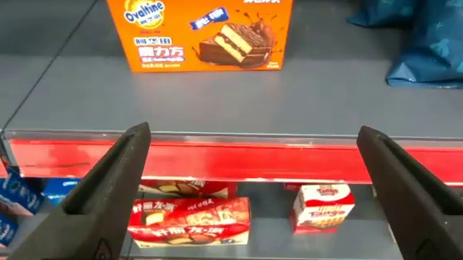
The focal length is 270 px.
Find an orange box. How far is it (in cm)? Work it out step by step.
Location: (203, 31)
Opposite edges: (118, 31), (287, 31)
Span in the image = 287 − 118 = 169 px
Actual span ≈ 17.4 cm
Distance from the camera = focal length × actual span / span in the image = 270 × 17.4 / 169 = 27.8 cm
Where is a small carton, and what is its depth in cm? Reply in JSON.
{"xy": [324, 203], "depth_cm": 53.8}
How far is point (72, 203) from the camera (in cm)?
7.8
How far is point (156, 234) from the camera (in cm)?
54.6
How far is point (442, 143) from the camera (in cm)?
25.9
